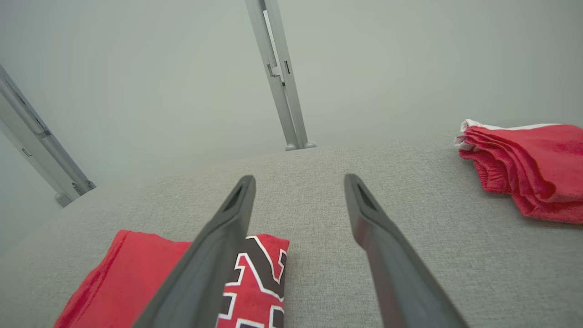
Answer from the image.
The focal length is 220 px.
In this picture, how far from the camera is the spot at pixel column 365, row 285 in metres? Tell me briefly.
Answer:
Estimated at 0.190 meters.
How far does the spot at pixel column 315, row 303 lie from the point of view of this shot in metres? Tell me briefly.
Answer:
Close to 0.188 meters.
What's the front-to-back distance from the spot at pixel column 252, row 171 to the spot at pixel column 353, row 85, relative to the camera in metres? Tell me briefly.
Answer:
Something like 0.233 meters.
Does the spot at pixel column 222, row 125 or the spot at pixel column 463, row 243 sit farther from the camera? Tell me briefly.
Answer:
Looks like the spot at pixel column 222, row 125.
From the camera's point of view, is the spot at pixel column 55, row 176 more than 2 meters away? Answer yes or no.
Answer:
no
